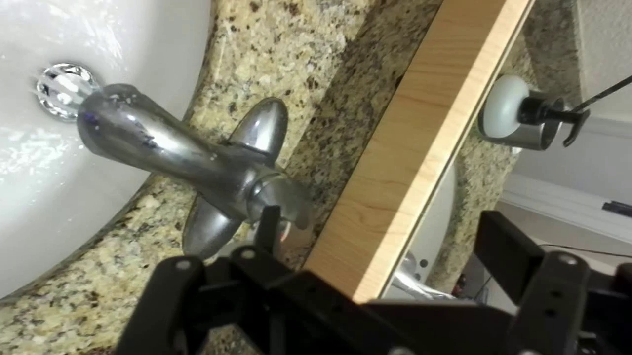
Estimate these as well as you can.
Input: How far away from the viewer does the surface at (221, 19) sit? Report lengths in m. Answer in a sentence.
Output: The surface at (221, 19) lies at roughly 0.275 m from the camera.
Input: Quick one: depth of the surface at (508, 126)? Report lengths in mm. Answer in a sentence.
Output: The range from the camera to the surface at (508, 126) is 402 mm.
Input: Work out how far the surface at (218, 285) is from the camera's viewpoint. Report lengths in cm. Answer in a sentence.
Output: The camera is separated from the surface at (218, 285) by 11.0 cm.
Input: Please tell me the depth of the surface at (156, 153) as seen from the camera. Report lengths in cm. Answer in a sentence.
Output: The surface at (156, 153) appears at a camera distance of 19.9 cm.
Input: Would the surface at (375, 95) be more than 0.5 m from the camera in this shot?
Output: No.
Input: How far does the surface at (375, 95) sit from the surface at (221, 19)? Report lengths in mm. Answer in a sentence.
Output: As the crow flies, the surface at (221, 19) to the surface at (375, 95) is 138 mm.
